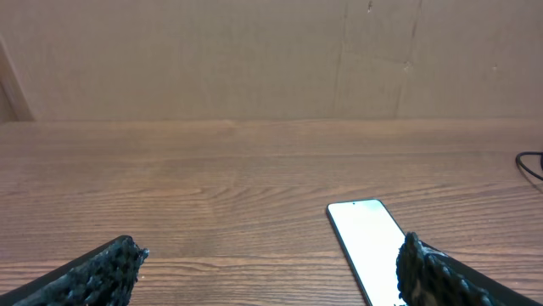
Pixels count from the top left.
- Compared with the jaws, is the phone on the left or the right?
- Right for the phone.
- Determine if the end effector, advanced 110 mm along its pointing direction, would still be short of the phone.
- yes
